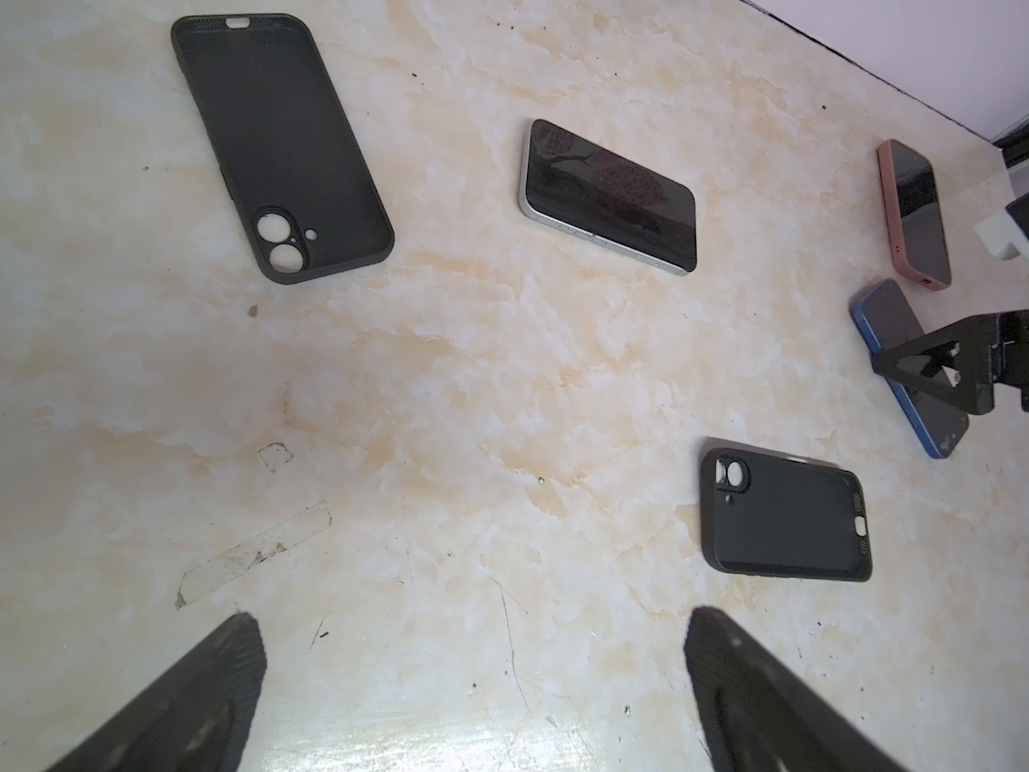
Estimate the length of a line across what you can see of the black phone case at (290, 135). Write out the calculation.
Physical size ≈ 7.5 cm
Edges: (219, 164), (344, 114)
Size in pixels = √((344 − 219)² + (164 − 114)²) = 135 px
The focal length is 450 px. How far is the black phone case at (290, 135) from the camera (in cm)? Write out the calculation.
Depth = focal length × physical size ÷ size in pixels = 450 × 7.5 ÷ 135 = 25.0 cm
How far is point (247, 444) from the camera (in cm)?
21.4
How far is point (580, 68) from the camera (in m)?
0.352
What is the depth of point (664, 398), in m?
0.306
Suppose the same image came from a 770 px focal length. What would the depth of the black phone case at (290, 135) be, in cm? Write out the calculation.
Depth = focal length × physical size ÷ size in pixels = 770 × 7.5 ÷ 135 = 42.8 cm
